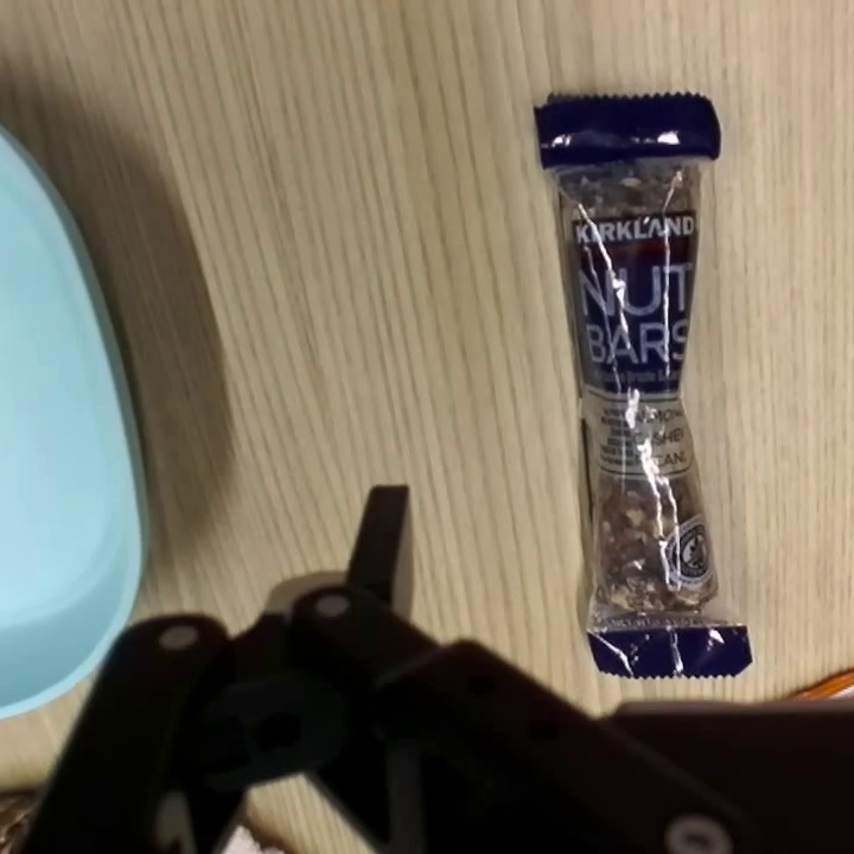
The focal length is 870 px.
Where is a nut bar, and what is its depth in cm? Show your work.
Position in the image: (639, 345)
Edges: (626, 96), (660, 679)
Span in the image = √((660 − 626)² + (679 − 96)²) = 584 px
Real span ≈ 16.3 cm
Depth = focal length × real span / span in the image = 870 × 16.3 / 584 = 24.3 cm
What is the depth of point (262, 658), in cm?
11.0
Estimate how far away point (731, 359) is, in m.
0.248
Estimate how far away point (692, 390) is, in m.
0.251
